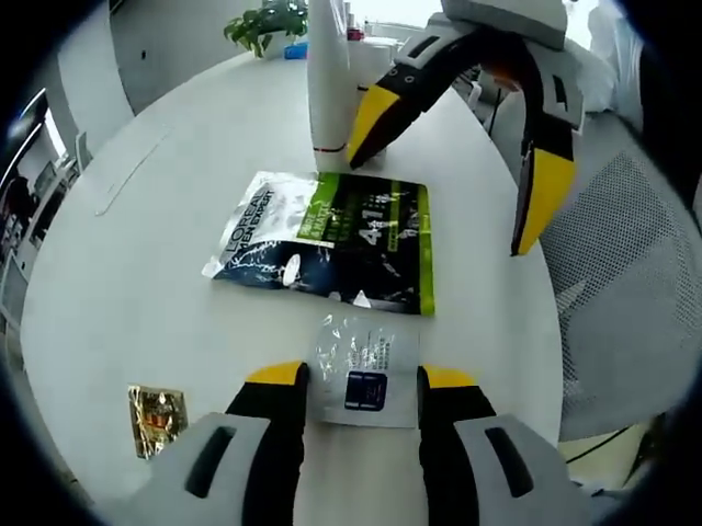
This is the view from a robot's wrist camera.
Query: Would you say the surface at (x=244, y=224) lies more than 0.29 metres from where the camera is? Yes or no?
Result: No
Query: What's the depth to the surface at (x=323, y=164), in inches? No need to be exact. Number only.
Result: 7
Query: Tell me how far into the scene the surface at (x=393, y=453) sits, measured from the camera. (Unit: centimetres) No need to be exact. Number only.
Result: 10
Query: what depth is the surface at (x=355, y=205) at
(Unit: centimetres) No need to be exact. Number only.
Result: 18
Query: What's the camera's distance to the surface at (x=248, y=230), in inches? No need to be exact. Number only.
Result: 6
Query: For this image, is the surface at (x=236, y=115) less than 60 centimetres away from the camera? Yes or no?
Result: Yes
